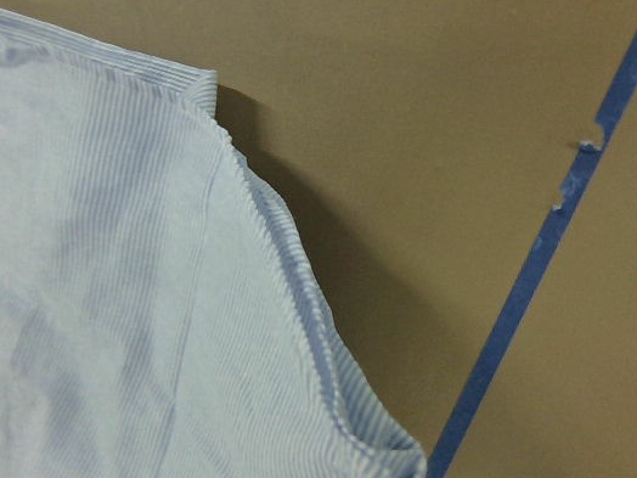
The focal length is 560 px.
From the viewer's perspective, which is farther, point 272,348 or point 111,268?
point 111,268

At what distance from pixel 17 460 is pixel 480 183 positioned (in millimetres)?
271

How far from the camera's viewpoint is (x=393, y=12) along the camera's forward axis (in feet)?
0.856

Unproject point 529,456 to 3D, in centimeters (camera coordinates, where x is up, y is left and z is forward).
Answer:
(-10.3, -10.0, 26.6)

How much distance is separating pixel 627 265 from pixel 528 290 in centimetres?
4.4

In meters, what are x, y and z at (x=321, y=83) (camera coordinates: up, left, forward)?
(0.076, -0.001, 0.273)

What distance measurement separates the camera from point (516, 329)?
10.28 inches

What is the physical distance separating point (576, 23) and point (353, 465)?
0.206 meters

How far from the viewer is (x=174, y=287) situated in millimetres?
260

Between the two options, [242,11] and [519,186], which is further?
[242,11]

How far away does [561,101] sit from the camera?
9.70 inches

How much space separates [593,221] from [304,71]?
0.152 metres

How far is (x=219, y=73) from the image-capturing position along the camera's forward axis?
28.4cm

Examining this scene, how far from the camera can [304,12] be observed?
27.1 cm

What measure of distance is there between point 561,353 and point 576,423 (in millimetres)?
34

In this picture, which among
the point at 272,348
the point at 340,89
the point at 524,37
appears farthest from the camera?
the point at 340,89

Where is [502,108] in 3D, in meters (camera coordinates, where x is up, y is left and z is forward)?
(0.059, -0.084, 0.253)

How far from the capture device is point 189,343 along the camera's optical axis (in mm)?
254

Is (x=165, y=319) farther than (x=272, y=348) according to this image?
Yes

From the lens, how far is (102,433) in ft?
0.908

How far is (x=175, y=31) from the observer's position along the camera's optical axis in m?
0.285

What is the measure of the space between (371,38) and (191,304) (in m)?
0.150

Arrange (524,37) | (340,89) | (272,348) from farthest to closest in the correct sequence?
(340,89) → (524,37) → (272,348)
